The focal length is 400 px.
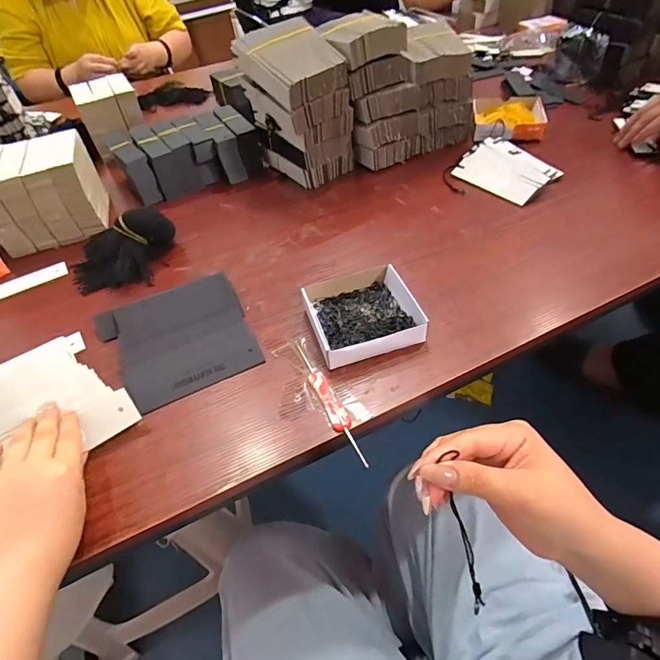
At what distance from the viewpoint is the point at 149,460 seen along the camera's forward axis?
34.8 centimetres

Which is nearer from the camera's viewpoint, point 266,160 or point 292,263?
point 292,263

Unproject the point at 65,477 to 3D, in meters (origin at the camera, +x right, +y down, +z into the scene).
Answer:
(-0.185, 0.103, 0.282)

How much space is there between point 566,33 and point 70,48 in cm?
136.7

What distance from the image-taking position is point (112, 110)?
2.421 feet

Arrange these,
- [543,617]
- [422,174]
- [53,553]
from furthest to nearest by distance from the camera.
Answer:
[422,174] > [543,617] > [53,553]

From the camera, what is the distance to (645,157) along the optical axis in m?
0.615

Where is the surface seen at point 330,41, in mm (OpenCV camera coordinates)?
(0, -383, 537)

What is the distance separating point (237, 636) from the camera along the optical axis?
43.6 centimetres

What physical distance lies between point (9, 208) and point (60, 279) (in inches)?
4.70

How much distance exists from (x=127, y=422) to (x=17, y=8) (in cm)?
146.3

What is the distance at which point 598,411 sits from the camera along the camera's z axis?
3.841 ft

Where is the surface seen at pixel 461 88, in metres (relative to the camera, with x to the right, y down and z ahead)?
(0.207, -0.382, 0.638)

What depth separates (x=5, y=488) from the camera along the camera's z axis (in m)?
0.267

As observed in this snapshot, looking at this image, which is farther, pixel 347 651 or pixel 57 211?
pixel 57 211

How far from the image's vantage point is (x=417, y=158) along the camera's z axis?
0.683m

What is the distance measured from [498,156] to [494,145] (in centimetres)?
3.1

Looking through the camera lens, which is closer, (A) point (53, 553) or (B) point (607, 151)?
(A) point (53, 553)

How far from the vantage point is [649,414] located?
1.075m

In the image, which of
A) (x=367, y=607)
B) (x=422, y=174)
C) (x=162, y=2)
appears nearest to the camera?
(x=367, y=607)

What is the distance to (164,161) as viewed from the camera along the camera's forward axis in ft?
2.030

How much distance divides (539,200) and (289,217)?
35.3 centimetres

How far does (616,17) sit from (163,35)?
129.4 cm
